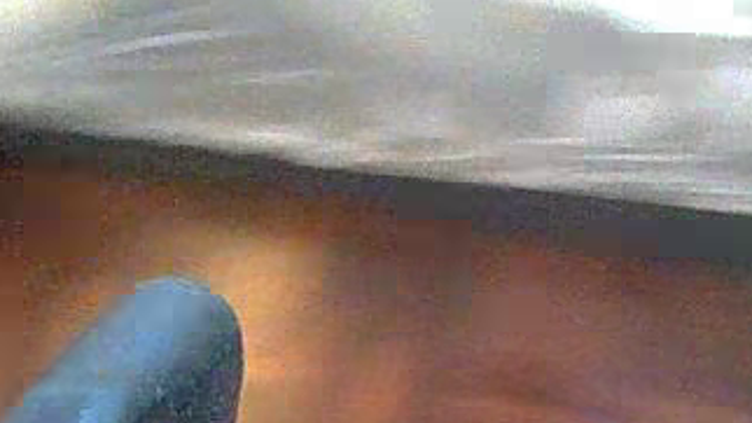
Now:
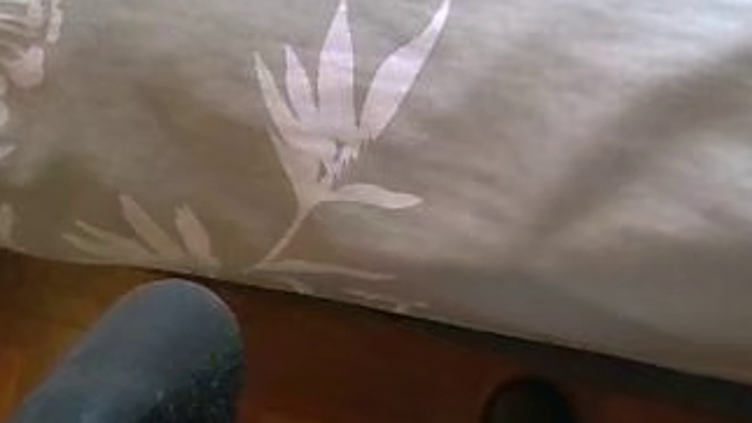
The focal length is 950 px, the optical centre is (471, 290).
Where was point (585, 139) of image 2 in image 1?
out of view
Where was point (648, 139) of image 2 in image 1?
out of view
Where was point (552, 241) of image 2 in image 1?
out of view
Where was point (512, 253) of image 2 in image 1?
out of view
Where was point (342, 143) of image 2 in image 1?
out of view
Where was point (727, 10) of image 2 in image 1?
out of view
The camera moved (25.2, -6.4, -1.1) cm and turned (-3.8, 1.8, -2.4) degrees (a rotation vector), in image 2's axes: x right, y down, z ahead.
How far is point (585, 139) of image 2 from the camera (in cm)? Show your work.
In image 1: out of view, so can't triangulate
Estimated depth ≈ 25.2 cm
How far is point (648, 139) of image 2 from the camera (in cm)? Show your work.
In image 1: out of view, so can't triangulate
Estimated depth ≈ 24.9 cm
